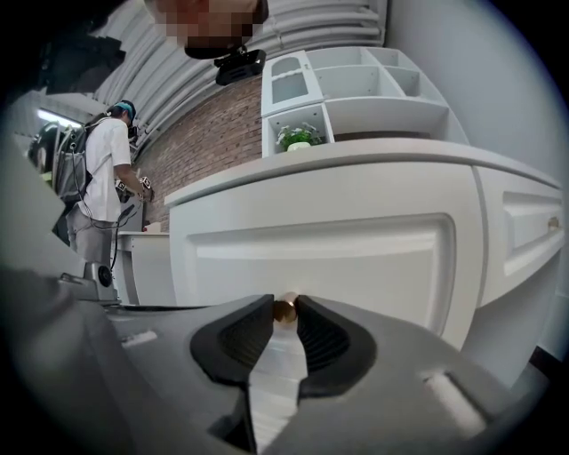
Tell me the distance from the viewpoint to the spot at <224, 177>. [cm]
12.7 cm.
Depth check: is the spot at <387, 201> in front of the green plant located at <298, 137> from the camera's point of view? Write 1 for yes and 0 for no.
1
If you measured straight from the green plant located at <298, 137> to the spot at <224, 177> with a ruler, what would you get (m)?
0.541 m.
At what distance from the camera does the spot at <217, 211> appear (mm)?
132 mm.
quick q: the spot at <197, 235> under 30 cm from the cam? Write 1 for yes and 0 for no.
1
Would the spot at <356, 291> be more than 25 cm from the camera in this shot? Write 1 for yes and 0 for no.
0
